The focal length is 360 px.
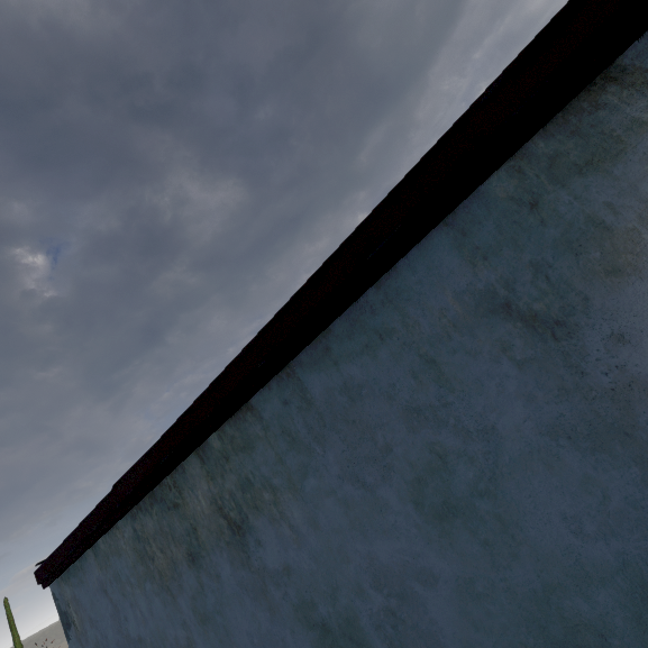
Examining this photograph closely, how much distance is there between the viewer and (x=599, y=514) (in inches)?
57.4

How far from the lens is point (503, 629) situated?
1706 mm

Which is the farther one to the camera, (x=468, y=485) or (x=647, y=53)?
(x=468, y=485)

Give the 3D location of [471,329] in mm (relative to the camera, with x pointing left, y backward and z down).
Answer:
(-685, -1662, 25)

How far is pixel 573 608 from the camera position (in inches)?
60.6

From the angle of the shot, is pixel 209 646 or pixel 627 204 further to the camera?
pixel 209 646

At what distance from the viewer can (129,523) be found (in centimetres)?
359

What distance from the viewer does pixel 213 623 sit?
2962 millimetres

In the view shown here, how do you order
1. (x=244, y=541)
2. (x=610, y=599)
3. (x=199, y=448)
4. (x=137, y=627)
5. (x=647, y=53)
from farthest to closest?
(x=137, y=627) > (x=199, y=448) > (x=244, y=541) > (x=610, y=599) > (x=647, y=53)

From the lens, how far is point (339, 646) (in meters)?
2.26

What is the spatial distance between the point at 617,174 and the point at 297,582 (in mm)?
2821

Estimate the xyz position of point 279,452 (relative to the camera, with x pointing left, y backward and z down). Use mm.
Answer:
(294, -2401, 848)

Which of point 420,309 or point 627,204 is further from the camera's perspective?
point 420,309

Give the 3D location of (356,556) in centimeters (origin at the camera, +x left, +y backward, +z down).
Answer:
(-19, -213, 136)

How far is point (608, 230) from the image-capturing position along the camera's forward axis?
1.36 m

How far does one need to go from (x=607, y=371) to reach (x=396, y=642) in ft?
6.07

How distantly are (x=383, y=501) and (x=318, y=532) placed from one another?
56cm

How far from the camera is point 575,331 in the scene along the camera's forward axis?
1.44 m

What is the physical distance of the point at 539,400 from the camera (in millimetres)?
1536

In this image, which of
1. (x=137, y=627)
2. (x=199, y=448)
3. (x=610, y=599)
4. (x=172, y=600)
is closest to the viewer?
(x=610, y=599)

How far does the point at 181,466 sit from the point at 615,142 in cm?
340

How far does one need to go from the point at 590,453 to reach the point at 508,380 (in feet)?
1.32

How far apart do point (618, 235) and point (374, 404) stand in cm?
130
